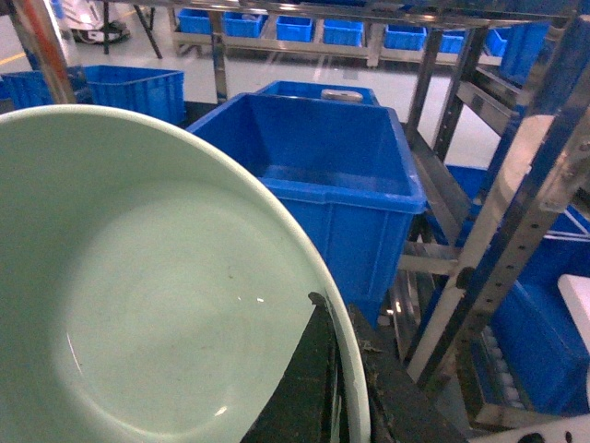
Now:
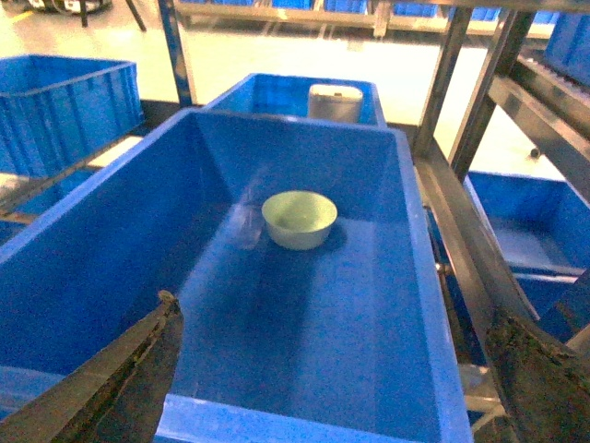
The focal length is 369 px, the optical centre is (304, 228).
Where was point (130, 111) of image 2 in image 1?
[178, 108]
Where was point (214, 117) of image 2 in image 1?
[261, 98]
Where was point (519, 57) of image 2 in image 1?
[479, 68]
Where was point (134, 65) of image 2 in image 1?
[182, 73]
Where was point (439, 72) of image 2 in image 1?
[420, 80]
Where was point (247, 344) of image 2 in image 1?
hidden
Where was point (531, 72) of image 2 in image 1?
[489, 79]
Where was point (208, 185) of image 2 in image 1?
[253, 150]
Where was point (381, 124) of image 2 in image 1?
[378, 107]
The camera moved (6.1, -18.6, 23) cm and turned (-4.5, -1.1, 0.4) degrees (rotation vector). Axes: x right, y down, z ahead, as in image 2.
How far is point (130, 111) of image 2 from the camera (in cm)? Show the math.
In image 1: (178, 108)
Lens distortion: small
Corrected for the turn = (178, 108) rotated by (4.5, 1.1, -0.4) degrees = (181, 77)
Parallax in x = 181 - 130 = 51 px
Pixels from centre = 181 - 304 = -123 px
Depth = (focal length * move right - pixels from centre * move ahead) / parallax = (369 * 6.1 - (-123) * 23) / 51 = (2250.9 - (-2829)) / 51 = 5079.9 / 51 = 99.6 cm
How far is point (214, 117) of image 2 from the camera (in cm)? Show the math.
In image 1: (261, 98)
Lens distortion: small
Corrected for the turn = (261, 98) rotated by (4.5, 1.1, -0.4) degrees = (266, 65)
Parallax in x = 266 - 214 = 52 px
Pixels from centre = 266 - 304 = -38 px
Depth = (focal length * move right - pixels from centre * move ahead) / parallax = (369 * 6.1 - (-38) * 23) / 52 = (2250.9 - (-874)) / 52 = 3124.9 / 52 = 60.1 cm
